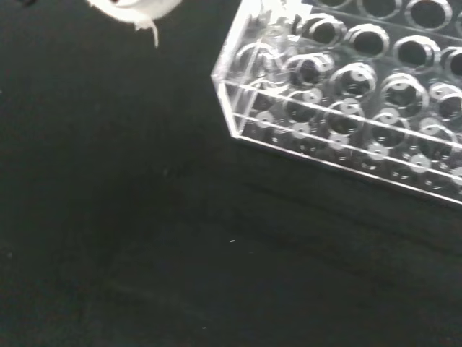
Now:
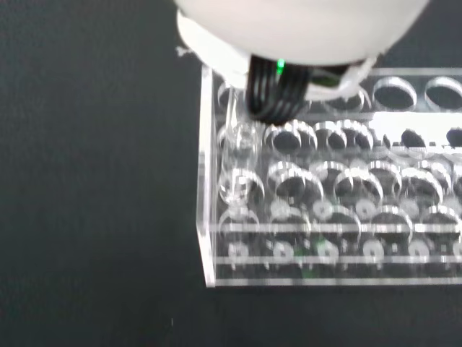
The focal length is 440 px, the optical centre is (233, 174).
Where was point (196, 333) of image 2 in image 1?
[192, 186]
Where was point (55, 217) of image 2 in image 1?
[111, 73]
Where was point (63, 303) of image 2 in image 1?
[103, 139]
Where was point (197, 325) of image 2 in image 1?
[195, 180]
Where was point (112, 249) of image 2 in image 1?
[147, 107]
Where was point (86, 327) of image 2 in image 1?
[115, 161]
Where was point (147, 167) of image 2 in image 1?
[191, 45]
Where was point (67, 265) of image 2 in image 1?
[112, 112]
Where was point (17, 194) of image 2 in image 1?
[87, 48]
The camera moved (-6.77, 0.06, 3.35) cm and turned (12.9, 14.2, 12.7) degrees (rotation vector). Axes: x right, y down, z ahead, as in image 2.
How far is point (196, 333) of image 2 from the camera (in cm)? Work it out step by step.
In image 1: (192, 186)
Lens distortion: small
With the camera's turn undone = (192, 186) rotated by (-12.9, -14.2, -12.7) degrees = (90, 313)
Parallax in x = 90 - 196 = -106 px
Pixels from centre = 90 - 233 = -143 px
Depth = (focal length * move right - pixels from centre * move ahead) / parallax = (440 * (-6.77) - (-143) * 3.35) / (-106) = (-2978.8 - (-479.05)) / (-106) = -2499.75 / (-106) = 23.6 cm
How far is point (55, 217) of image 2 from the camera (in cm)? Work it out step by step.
In image 1: (111, 73)
Lens distortion: small
With the camera's turn undone = (111, 73) rotated by (-12.9, -14.2, -12.7) degrees = (-24, 213)
Parallax in x = -24 - 55 = -79 px
Pixels from centre = -24 - 233 = -257 px
Depth = (focal length * move right - pixels from centre * move ahead) / parallax = (440 * (-6.77) - (-257) * 3.35) / (-79) = (-2978.8 - (-860.95)) / (-79) = -2117.85 / (-79) = 26.8 cm
